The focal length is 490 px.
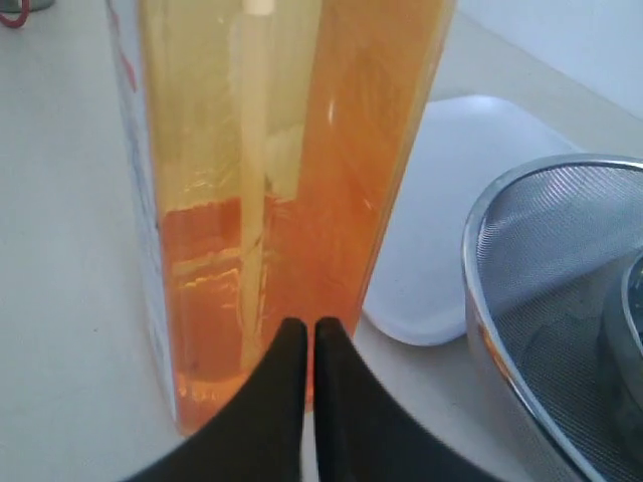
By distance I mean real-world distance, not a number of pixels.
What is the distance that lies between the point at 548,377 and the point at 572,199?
9.6 cm

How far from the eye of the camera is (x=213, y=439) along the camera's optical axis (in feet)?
0.222

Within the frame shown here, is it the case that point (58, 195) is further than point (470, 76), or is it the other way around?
point (470, 76)

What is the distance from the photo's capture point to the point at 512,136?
0.430m

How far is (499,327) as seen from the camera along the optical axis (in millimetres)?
259

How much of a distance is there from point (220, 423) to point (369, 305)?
0.201m

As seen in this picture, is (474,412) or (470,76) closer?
(474,412)

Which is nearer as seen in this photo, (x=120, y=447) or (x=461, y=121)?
(x=120, y=447)

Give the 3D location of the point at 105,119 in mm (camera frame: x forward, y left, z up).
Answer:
(359, 154, 73)

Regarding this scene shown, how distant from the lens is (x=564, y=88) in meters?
0.522

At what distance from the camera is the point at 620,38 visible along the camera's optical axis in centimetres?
49.5

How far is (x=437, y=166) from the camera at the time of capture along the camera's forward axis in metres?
0.378

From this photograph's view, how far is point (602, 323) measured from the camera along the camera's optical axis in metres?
0.213

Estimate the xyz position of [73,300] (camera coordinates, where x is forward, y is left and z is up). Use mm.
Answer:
(244, 120, -39)

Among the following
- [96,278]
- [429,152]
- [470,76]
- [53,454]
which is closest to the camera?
[53,454]

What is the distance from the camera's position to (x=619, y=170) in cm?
27.4

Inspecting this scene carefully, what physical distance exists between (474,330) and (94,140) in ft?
0.915

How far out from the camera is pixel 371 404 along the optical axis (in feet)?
0.253

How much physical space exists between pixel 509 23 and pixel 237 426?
647mm

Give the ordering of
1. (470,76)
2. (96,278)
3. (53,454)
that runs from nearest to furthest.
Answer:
1. (53,454)
2. (96,278)
3. (470,76)

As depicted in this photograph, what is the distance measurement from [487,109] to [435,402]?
1.013 feet

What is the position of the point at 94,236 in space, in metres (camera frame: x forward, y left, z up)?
(0.276, 0.125, -0.009)

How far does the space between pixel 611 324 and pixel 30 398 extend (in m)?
0.240
